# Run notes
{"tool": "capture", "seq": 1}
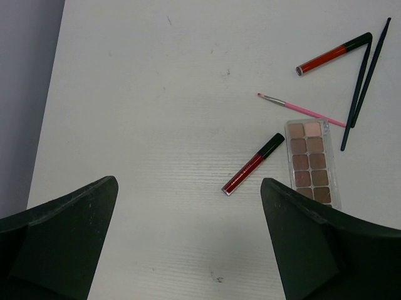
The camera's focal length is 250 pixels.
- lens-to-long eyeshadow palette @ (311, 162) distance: 30 cm.
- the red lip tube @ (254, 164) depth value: 31 cm.
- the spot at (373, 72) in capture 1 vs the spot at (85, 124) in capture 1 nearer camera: The spot at (373, 72) in capture 1.
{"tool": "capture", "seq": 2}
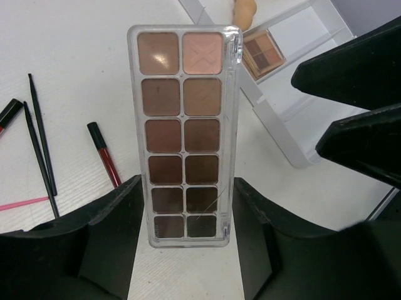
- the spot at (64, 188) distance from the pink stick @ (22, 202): 5 cm.
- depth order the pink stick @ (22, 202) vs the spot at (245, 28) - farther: The spot at (245, 28).
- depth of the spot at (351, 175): 45 cm.
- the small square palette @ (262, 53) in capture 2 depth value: 41 cm.
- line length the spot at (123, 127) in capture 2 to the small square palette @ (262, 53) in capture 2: 26 cm.
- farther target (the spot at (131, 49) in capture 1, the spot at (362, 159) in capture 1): The spot at (131, 49) in capture 1.
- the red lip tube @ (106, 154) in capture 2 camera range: 32 cm.
